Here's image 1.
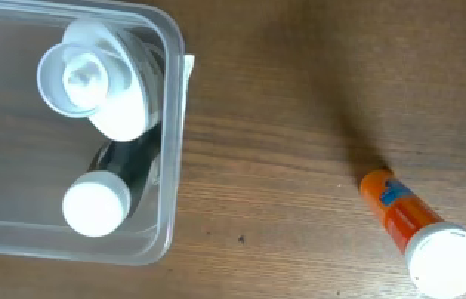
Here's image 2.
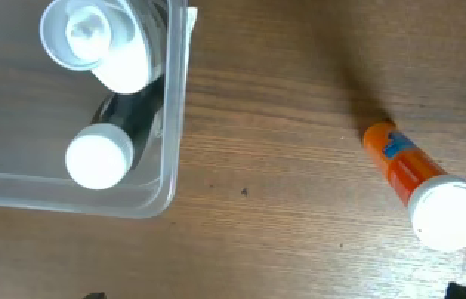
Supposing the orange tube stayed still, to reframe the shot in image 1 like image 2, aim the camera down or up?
down
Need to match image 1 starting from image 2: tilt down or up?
up
